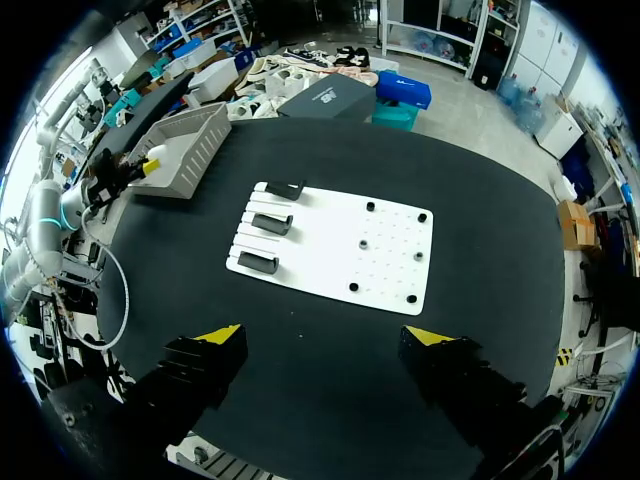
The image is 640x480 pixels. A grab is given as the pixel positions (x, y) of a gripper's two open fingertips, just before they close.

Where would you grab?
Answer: [[259, 279], [267, 251]]

